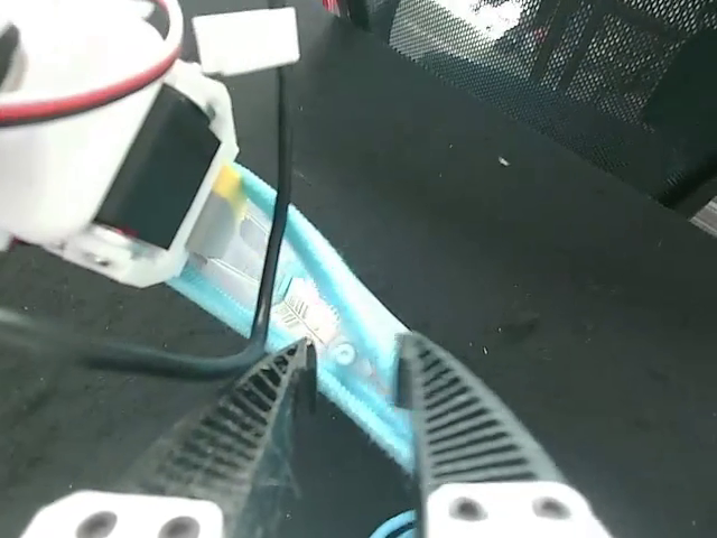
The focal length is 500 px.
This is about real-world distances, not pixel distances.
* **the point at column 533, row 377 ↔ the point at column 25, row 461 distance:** 28.7 cm
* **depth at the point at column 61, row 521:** 7.1 cm
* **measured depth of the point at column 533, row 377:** 30.3 cm
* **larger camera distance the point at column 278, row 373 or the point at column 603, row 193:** The point at column 603, row 193
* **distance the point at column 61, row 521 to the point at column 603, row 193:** 38.2 cm
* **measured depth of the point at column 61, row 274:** 32.1 cm
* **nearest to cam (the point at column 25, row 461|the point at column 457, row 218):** The point at column 25, row 461
